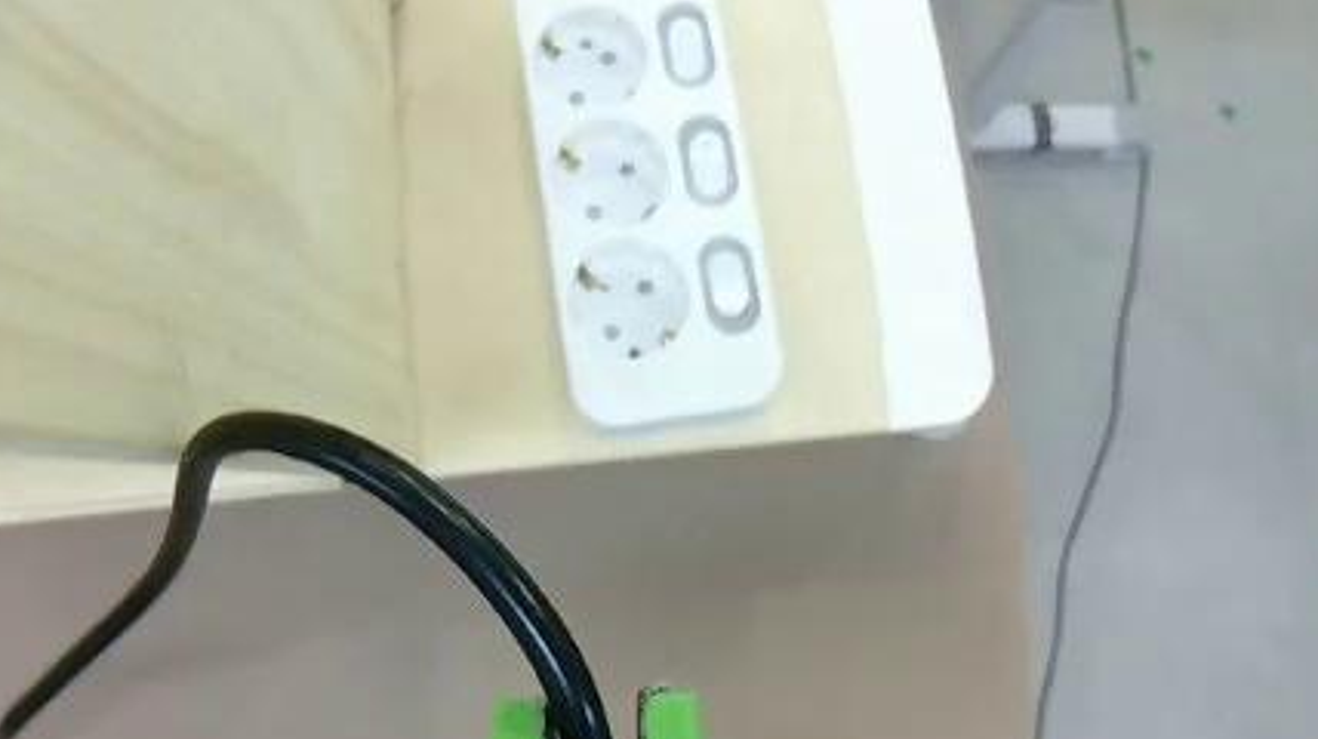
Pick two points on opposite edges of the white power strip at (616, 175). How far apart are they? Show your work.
True size: about 6.8 cm
Edge pixels: (544, 187), (747, 155)
Size in the image = sqrt((747 - 544)^2 + (187 - 155)^2) = 206 px
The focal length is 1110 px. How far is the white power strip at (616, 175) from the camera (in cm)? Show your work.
Distance from the camera = focal length * true size / size in the image = 1110 * 6.8 / 206 = 36.6 cm
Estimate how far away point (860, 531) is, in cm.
43.3
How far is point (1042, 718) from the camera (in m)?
1.31
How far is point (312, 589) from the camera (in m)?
0.45
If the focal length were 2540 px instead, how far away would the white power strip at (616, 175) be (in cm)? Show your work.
Distance from the camera = focal length * true size / size in the image = 2540 * 6.8 / 206 = 83.8 cm
